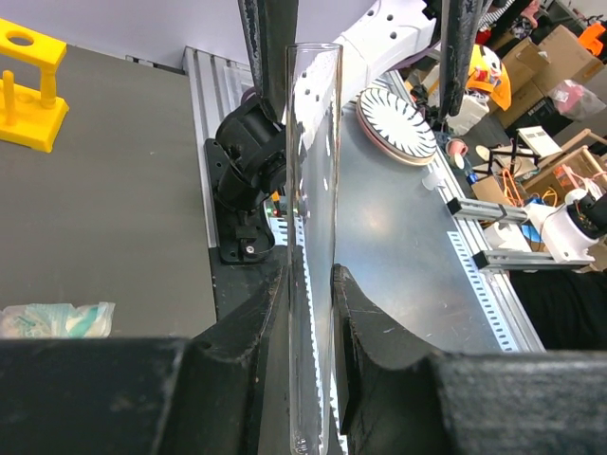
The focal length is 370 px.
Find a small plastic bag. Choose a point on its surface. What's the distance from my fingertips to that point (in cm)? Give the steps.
Where the fingertips would meet: pixel (310, 275), depth ≈ 14.9 cm
Small plastic bag: pixel (576, 103), depth ≈ 307.9 cm
Ahead = object depth − fingertip depth = 307.9 − 14.9 = 293.0 cm
Right of the fingertips ≈ 225.0 cm
Down from the fingertips ≈ -106.5 cm
Distance = √(ahead² + right² + down²) = √(293.0² + 225.0² + (-106.5)²) = 384.5 cm
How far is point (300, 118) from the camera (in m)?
0.126
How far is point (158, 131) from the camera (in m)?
0.507
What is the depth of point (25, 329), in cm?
30.0
